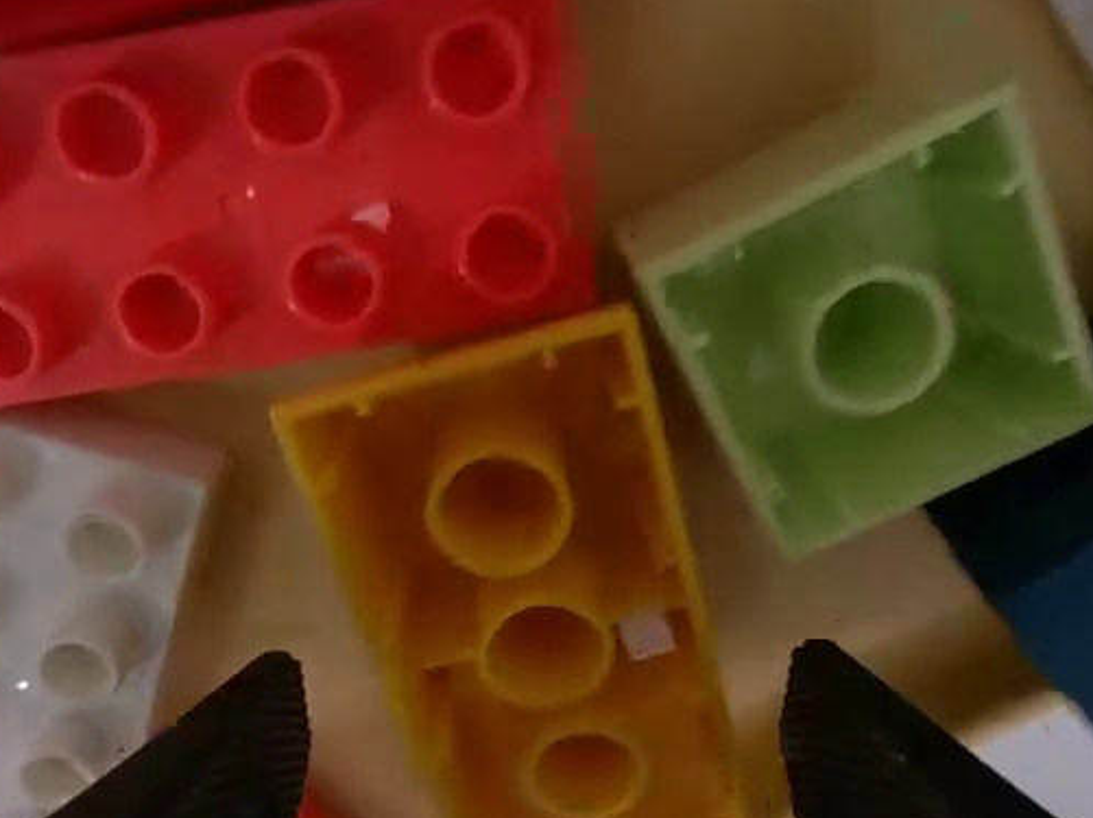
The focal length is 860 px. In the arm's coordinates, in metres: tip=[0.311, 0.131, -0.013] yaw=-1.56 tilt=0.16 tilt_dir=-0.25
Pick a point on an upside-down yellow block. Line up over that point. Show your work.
Upside-down yellow block: at (572, 648)
Going straight down, the gripper lands at: (548, 694)
Gap right in the picture: about 0.003 m
Gap up in the picture: about 0.008 m
Picture right, in the arm's axes = (cos(yaw), sin(yaw)) = (cos(-1.56), sin(-1.56)) = (0.011, -1.000)
Picture up, in the arm's axes = (-sin(yaw), cos(yaw)) = (1.000, 0.011)
Move = gap right * picture right + gap up * picture up = 0.003 * (0.011, -1.000) + 0.008 * (1.000, 0.011) = (0.008, -0.003) m
Goal = tip + move = (0.311, 0.131) + (0.008, -0.003) = (0.319, 0.128) m
Distance to move = sqrt(0.008^2 + (-0.003)^2) = 0.009 m
Lined up before moving (within 0.02 m)? 0.009 < 0.02, so yes
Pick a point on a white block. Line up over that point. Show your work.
White block: at (14, 616)
Going straight down, the gripper lands at: (548, 694)
Gap right in the picture: about -0.060 m
Gap up in the picture: about 0.009 m
Picture right, in the arm's axes = (cos(yaw), sin(yaw)) = (cos(-1.56), sin(-1.56)) = (0.011, -1.000)
Picture up, in the arm's axes = (-sin(yaw), cos(yaw)) = (1.000, 0.011)
Move = gap right * picture right + gap up * picture up = -0.060 * (0.011, -1.000) + 0.009 * (1.000, 0.011) = (0.008, 0.060) m
Goal = tip + move = (0.311, 0.131) + (0.008, 0.060) = (0.319, 0.191) m
Distance to move = sqrt(0.008^2 + 0.060^2) = 0.061 m
Lined up before moving (within 0.02 m)? 0.061 >= 0.02, so no
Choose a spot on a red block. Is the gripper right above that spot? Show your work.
Red block: at (245, 184)
Going straight down, the gripper lands at: (548, 694)
Gap right in the picture: about -0.027 m
Gap up in the picture: about 0.055 m
Picture right, in the arm's axes = (cos(yaw), sin(yaw)) = (cos(-1.56), sin(-1.56)) = (0.011, -1.000)
Picture up, in the arm's axes = (-sin(yaw), cos(yaw)) = (1.000, 0.011)
Move = gap right * picture right + gap up * picture up = -0.027 * (0.011, -1.000) + 0.055 * (1.000, 0.011) = (0.055, 0.028) m
Goal = tip + move = (0.311, 0.131) + (0.055, 0.028) = (0.366, 0.159) m
Distance to move = sqrt(0.055^2 + 0.028^2) = 0.062 m
Lined up (within 0.02 m)? 0.062 >= 0.02, so no
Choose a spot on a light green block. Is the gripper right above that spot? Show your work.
Light green block: at (880, 321)
Going straight down, the gripper lands at: (548, 694)
Gap right in the picture: about 0.031 m
Gap up in the picture: about 0.043 m
Picture right, in the arm's axes = (cos(yaw), sin(yaw)) = (cos(-1.56), sin(-1.56)) = (0.011, -1.000)
Picture up, in the arm's axes = (-sin(yaw), cos(yaw)) = (1.000, 0.011)
Move = gap right * picture right + gap up * picture up = 0.031 * (0.011, -1.000) + 0.043 * (1.000, 0.011) = (0.043, -0.031) m
Goal = tip + move = (0.311, 0.131) + (0.043, -0.031) = (0.354, 0.100) m
Distance to move = sqrt(0.043^2 + (-0.031)^2) = 0.053 m
Lined up (within 0.02 m)? 0.053 >= 0.02, so no
